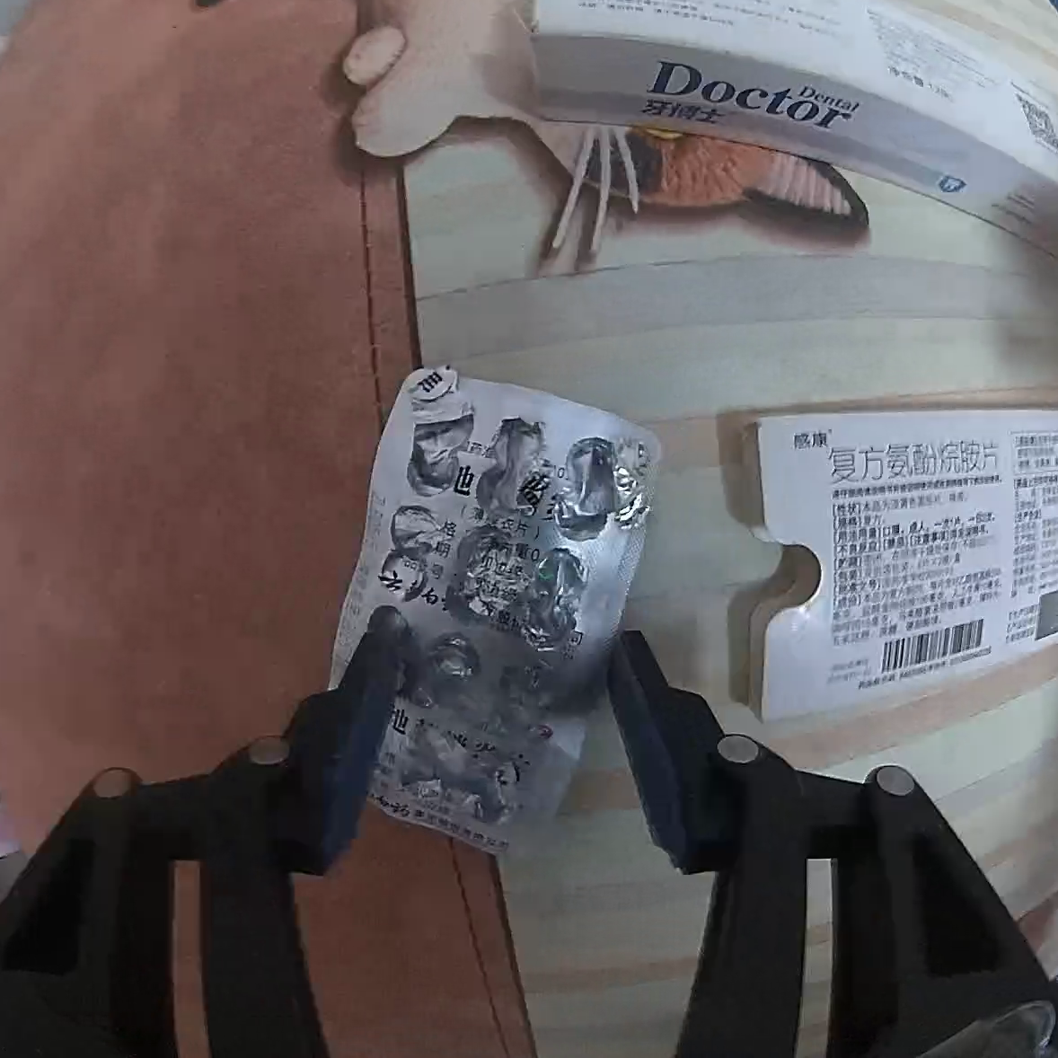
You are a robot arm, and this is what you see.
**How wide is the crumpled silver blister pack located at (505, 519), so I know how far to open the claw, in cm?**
6.4 centimetres

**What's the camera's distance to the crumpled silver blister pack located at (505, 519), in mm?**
124 millimetres

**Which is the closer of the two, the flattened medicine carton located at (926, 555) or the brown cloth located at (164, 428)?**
the flattened medicine carton

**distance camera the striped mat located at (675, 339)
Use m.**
0.128 metres

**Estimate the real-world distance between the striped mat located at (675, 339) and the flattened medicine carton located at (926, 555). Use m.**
0.086 metres

